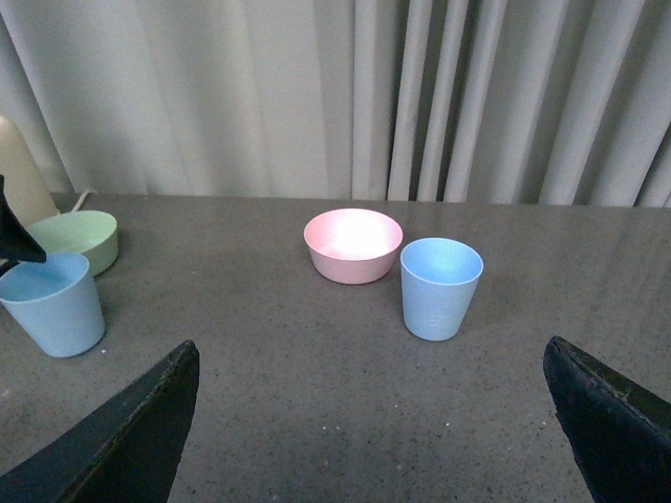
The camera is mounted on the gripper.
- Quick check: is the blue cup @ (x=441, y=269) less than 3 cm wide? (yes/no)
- No
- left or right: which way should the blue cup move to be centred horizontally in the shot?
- Left
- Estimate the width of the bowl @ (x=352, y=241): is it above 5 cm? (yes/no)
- Yes
